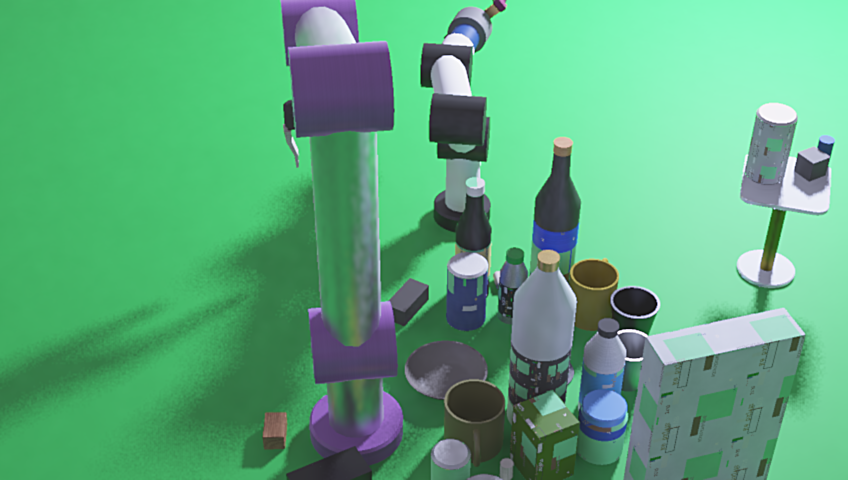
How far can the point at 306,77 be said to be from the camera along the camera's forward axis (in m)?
1.365

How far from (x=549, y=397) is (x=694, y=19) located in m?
1.432

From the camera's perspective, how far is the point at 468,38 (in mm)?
2204

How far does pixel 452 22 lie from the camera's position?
2.249m

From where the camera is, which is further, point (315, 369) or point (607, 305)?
point (607, 305)

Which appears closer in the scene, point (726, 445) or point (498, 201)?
point (726, 445)

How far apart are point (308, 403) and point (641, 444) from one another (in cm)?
52.6

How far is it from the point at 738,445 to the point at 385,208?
2.799ft

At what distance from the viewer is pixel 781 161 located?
195.1cm

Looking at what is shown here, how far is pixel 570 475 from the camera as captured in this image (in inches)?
68.48

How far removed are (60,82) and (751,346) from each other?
1688 millimetres

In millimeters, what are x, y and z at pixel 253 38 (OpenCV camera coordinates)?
(-394, -465, 2767)

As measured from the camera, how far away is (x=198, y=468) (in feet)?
5.753

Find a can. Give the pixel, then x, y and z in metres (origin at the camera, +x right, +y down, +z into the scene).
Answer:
(771, 143), at (0.559, -0.155, 1.928)

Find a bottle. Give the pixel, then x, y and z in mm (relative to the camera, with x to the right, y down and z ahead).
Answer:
(510,282), at (140, 69, 1944)

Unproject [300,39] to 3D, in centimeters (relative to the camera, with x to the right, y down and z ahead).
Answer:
(-17.4, -28.2, 168.7)

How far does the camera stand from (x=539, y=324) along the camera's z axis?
1.667 meters

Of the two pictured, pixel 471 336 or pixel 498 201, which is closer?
pixel 471 336

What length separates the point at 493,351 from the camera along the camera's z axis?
194.9 cm
